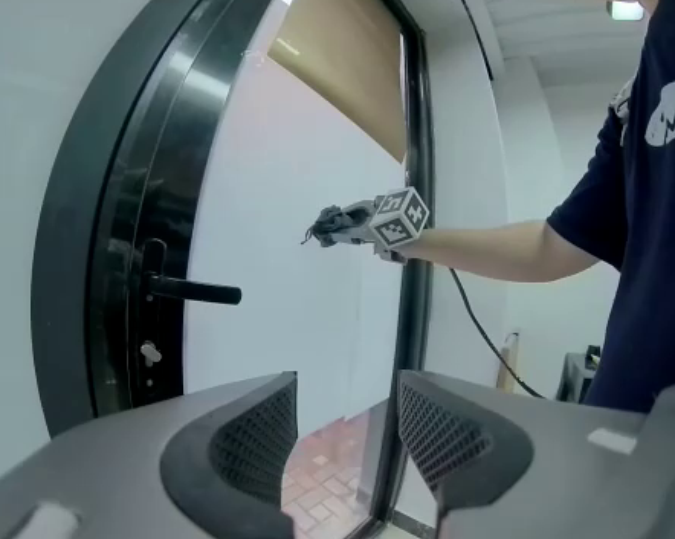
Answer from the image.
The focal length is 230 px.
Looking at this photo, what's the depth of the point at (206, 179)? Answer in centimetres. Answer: Around 31.9 cm.
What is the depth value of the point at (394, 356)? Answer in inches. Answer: Around 32.4 in.
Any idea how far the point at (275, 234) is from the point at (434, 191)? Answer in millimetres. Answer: roughly 772 mm
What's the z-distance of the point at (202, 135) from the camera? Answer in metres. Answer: 0.292 m, roughly.
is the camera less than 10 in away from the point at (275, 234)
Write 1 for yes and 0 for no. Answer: 0
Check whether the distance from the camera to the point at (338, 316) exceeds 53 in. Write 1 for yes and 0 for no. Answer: 0
